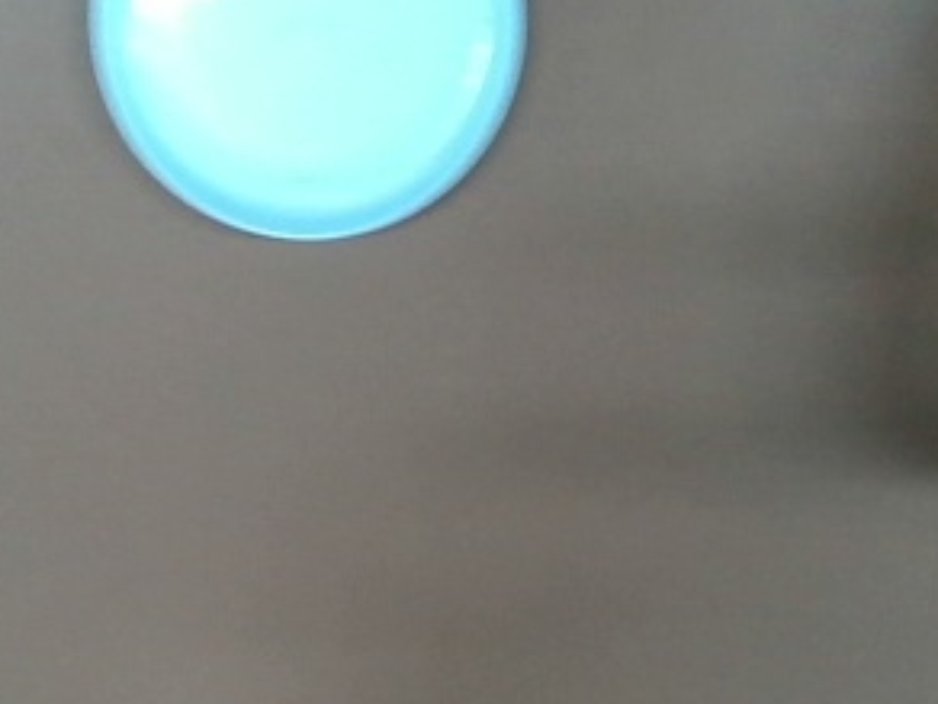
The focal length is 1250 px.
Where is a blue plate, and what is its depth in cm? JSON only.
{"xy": [306, 11], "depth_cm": 54.8}
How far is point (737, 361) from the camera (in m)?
0.596
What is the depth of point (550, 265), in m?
0.585
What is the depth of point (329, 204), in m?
0.568
